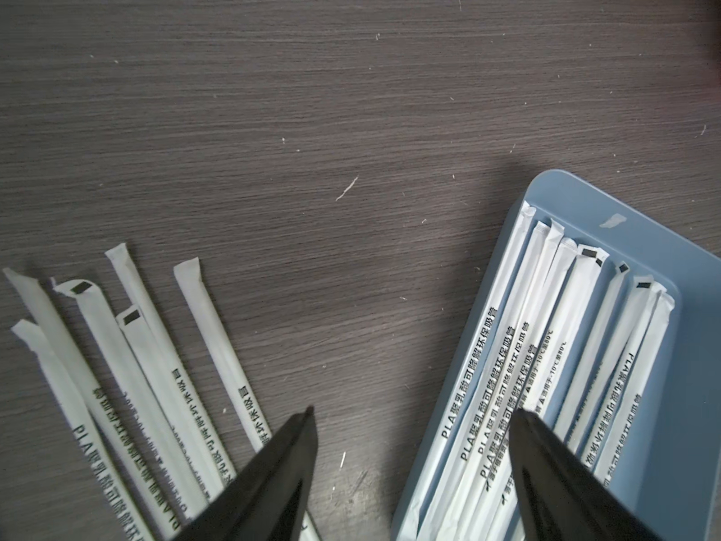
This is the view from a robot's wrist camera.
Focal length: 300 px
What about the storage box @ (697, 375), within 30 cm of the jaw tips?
yes
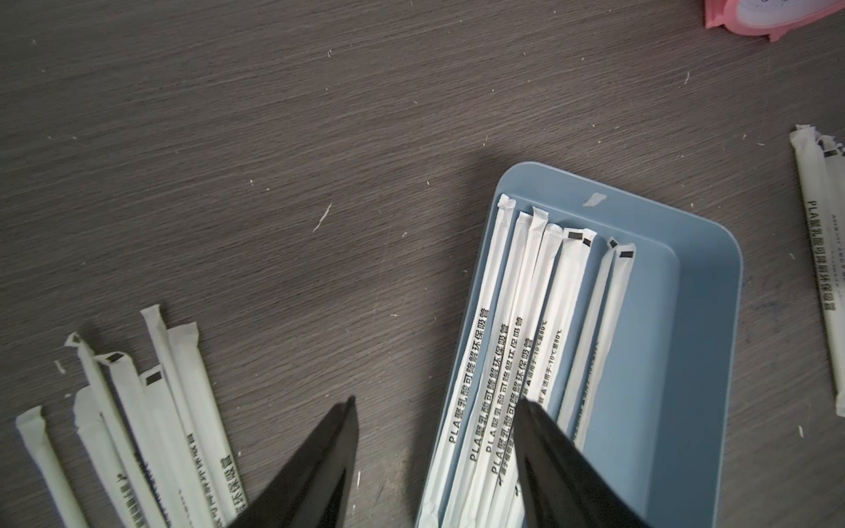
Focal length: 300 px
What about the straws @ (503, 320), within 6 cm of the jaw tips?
no
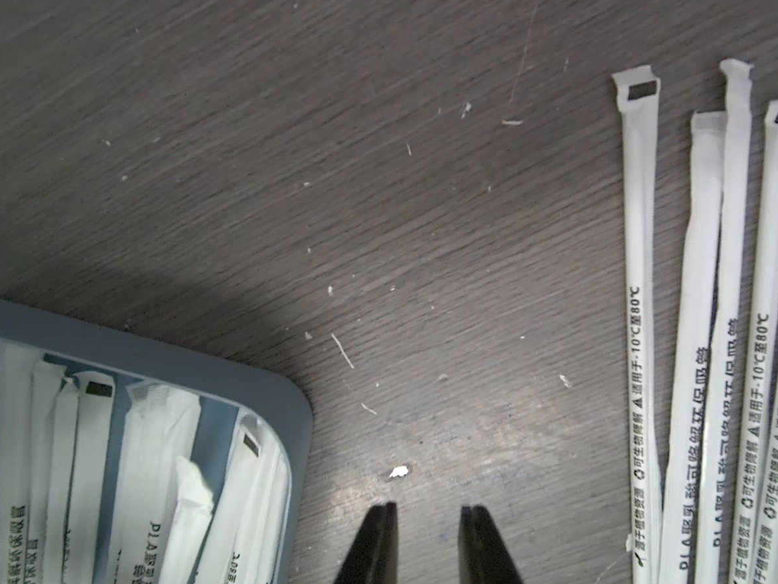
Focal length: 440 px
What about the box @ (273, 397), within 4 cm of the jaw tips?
no
